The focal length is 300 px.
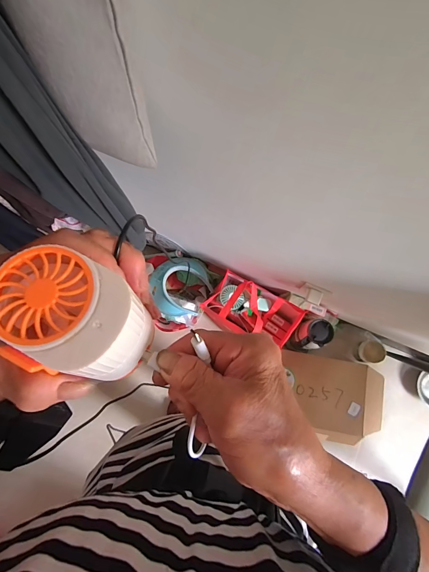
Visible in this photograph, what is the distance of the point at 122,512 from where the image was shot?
20.9cm

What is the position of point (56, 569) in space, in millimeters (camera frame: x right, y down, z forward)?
(-86, 155, 164)

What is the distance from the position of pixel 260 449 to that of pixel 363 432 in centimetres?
118.5

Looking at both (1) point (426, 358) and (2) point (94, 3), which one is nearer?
(2) point (94, 3)

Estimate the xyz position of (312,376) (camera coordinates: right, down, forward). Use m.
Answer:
(0.374, 0.345, 1.145)

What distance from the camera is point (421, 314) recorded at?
3.518 feet

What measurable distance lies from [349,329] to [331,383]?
0.232 meters

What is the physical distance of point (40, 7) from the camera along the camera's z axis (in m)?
0.260

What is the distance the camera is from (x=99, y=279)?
5.62 inches

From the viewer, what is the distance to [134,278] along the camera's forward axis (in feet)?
0.587

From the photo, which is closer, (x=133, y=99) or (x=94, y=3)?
(x=94, y=3)

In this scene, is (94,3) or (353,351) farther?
(353,351)

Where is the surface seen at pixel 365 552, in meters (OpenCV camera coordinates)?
(0.081, 0.143, 0.162)

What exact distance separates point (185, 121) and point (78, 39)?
0.474 metres

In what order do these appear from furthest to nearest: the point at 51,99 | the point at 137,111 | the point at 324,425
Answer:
1. the point at 324,425
2. the point at 137,111
3. the point at 51,99

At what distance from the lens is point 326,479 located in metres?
0.156

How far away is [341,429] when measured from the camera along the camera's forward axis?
3.617ft

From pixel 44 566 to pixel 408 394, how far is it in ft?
4.572

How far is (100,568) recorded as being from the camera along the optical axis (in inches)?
6.72

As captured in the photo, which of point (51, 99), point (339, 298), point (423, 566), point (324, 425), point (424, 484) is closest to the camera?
point (423, 566)

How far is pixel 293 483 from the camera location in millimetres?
146

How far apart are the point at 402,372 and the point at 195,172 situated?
1.129 m

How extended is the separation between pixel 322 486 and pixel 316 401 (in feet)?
3.507
